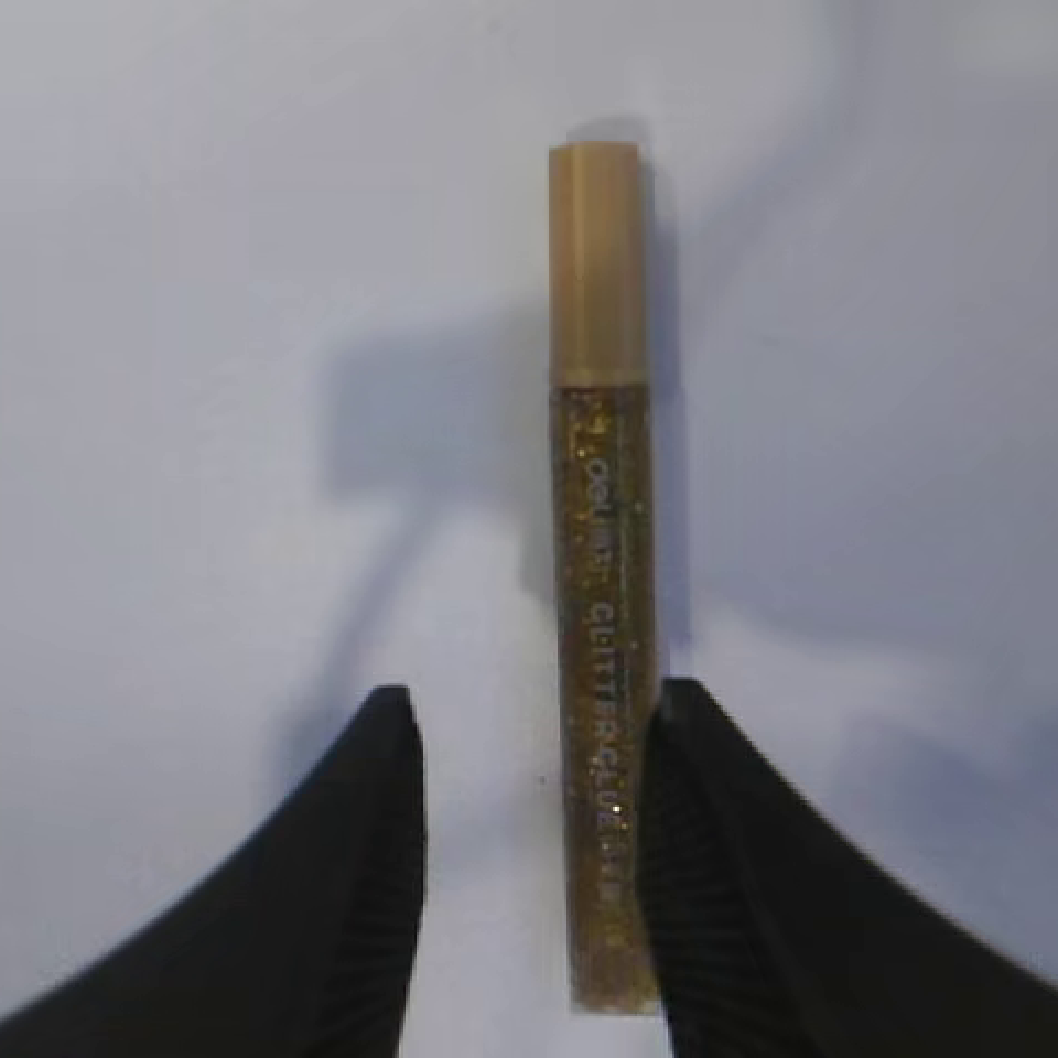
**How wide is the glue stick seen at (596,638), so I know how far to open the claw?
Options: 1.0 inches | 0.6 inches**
0.6 inches

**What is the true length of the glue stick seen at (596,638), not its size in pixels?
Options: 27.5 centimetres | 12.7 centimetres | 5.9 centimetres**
12.7 centimetres

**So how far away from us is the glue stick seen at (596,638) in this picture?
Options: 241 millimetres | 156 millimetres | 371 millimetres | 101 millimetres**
156 millimetres

